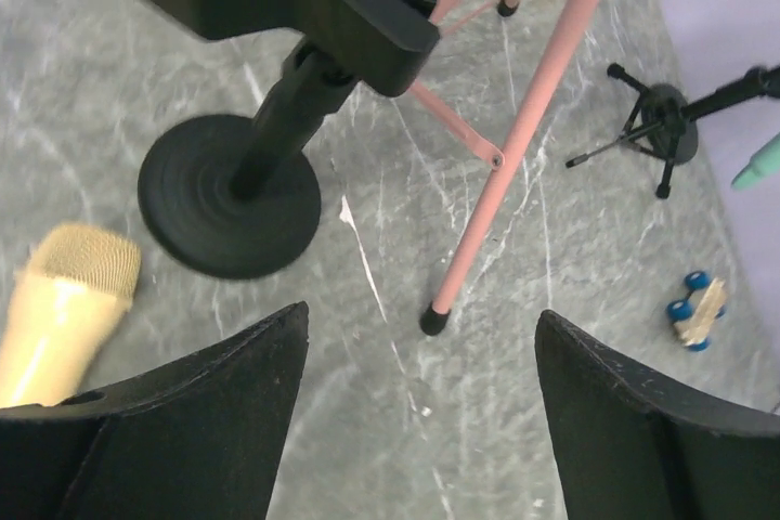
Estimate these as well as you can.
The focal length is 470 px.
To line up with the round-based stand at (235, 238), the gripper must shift left.
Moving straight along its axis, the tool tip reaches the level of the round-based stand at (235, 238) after 4 inches.
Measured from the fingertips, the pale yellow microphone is 7 inches away.
